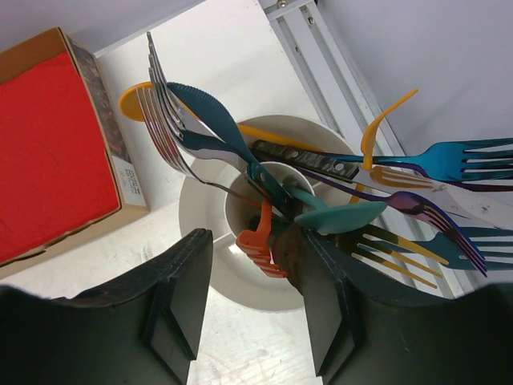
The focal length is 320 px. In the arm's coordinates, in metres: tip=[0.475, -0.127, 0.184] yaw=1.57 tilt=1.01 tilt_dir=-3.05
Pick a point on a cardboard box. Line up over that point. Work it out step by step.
Cardboard box: pixel (43, 47)
Where the gripper would land: (253, 231)
Gap right in the image ≈ -0.246 m
Gap up in the image ≈ 0.197 m
Image right, in the arm's axes = (cos(yaw), sin(yaw)) = (cos(1.57), sin(1.57)) = (0.001, 1.000)
Image up, in the arm's axes = (-sin(yaw), cos(yaw)) = (-1.000, 0.001)
Move = gap right × image right + gap up × image up = -0.246 × (0.001, 1.000) + 0.197 × (-1.000, 0.001) = (-0.197, -0.246) m
Target = tip + move = (0.475, -0.127) + (-0.197, -0.246) = (0.278, -0.373) m
Distance to move = √((-0.197)² + (-0.246)²) = 0.315 m
Lined up before the move (within 0.02 m)? 0.315 ≥ 0.02, so no
